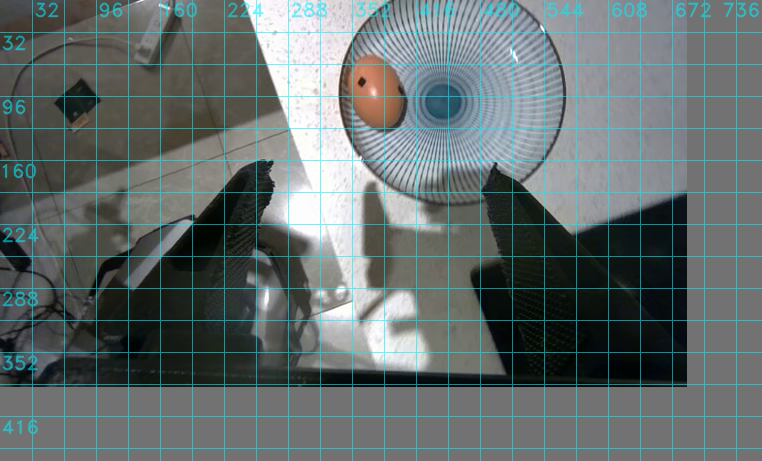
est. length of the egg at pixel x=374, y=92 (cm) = 5.9
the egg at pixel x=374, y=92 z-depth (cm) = 26.1
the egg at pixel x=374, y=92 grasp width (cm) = 4.0
